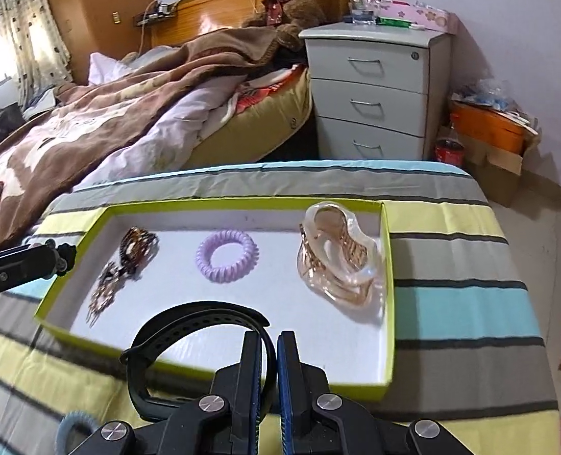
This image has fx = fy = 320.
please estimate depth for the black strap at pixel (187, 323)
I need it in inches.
4.9
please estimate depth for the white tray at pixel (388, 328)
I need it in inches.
6.5
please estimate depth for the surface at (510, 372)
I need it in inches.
5.9
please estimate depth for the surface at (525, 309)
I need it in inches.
7.2
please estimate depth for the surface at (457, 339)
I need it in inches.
7.1
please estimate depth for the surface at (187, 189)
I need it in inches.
14.1
